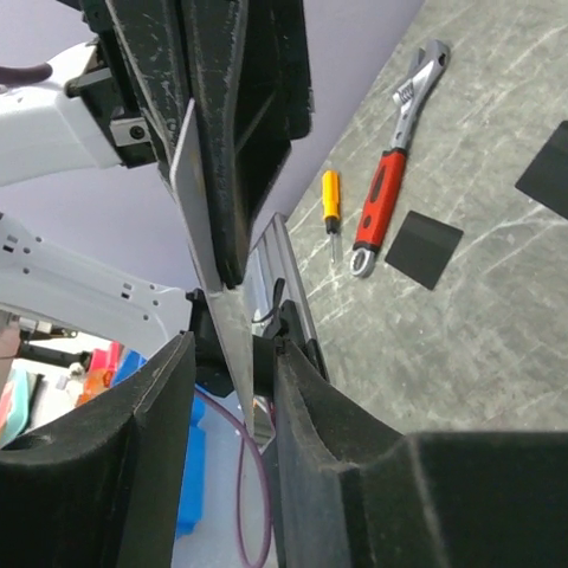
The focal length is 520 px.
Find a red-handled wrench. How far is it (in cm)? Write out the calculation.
Pixel: (432, 56)
Edges: (351, 269), (435, 40)
Apparent size = √((435 − 351)² + (269 − 40)²) = 244 px
Actual size ≈ 24.7 cm
Distance from the camera = focal length × actual size ÷ apparent size = 520 × 24.7 ÷ 244 = 52.6 cm
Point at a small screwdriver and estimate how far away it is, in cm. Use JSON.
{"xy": [331, 180], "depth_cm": 62.8}
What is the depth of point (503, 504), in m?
0.030
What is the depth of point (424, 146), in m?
0.497
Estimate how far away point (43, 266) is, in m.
0.434
